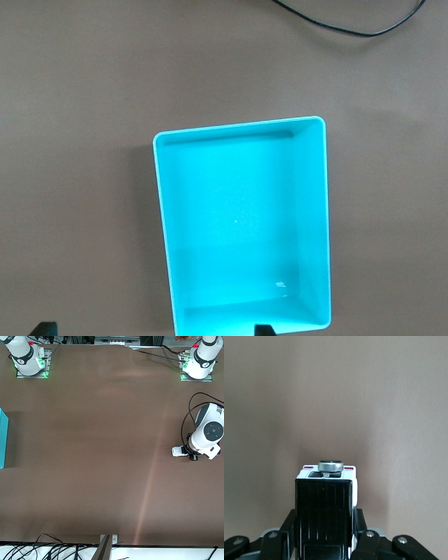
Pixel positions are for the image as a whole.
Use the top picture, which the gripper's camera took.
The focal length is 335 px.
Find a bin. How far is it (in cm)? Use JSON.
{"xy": [317, 223], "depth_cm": 51.7}
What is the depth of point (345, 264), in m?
0.604
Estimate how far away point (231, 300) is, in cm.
61.0
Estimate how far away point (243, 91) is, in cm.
55.1
